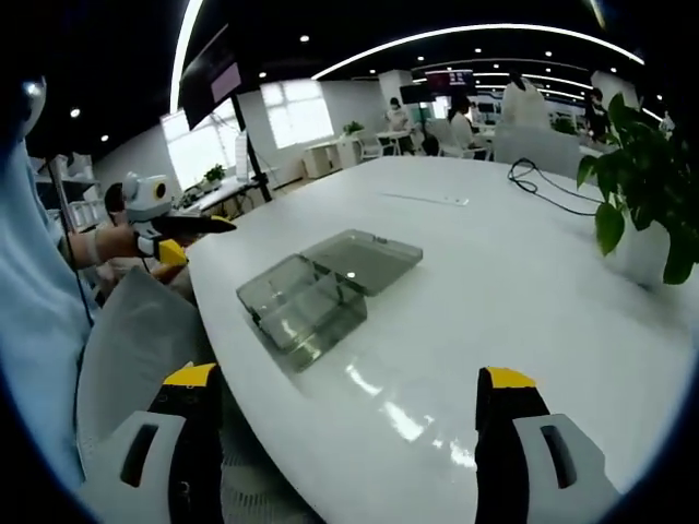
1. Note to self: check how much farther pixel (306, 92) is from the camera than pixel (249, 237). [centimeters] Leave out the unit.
370.7
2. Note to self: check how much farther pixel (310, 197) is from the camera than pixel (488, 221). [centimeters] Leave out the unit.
40.2
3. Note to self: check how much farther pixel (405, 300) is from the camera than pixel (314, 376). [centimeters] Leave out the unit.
6.6
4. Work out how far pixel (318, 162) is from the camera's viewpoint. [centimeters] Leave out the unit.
454.9
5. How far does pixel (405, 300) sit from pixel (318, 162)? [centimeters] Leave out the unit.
489.1
